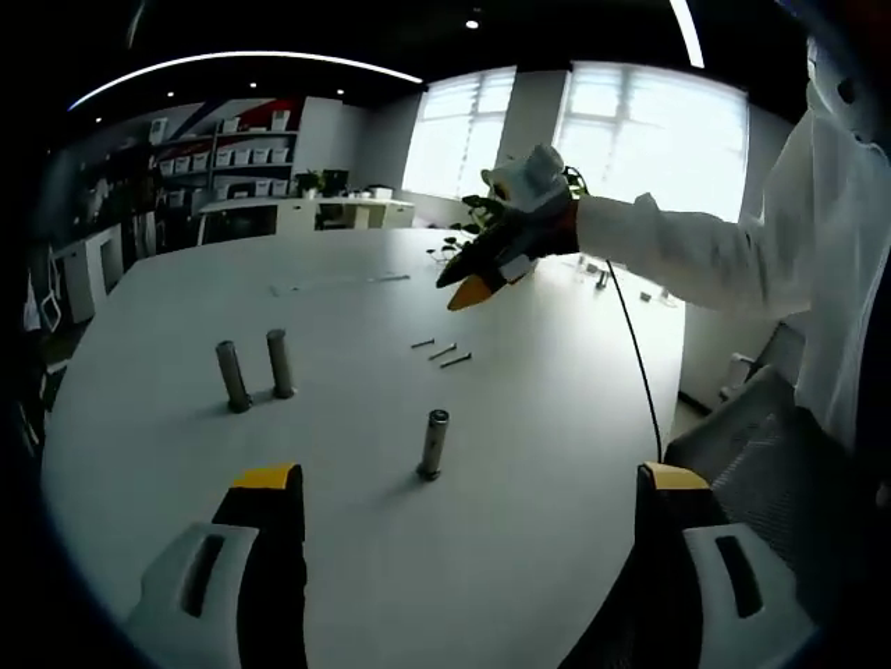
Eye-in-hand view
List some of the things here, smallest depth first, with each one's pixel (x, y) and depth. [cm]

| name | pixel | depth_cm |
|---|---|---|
| metal cylinder | [439, 420] | 18.5 |
| metal cylinder | [240, 400] | 20.8 |
| metal cylinder | [276, 337] | 21.8 |
| white desk | [293, 215] | 230.1 |
| white storage box | [279, 117] | 306.9 |
| white storage box | [259, 155] | 321.3 |

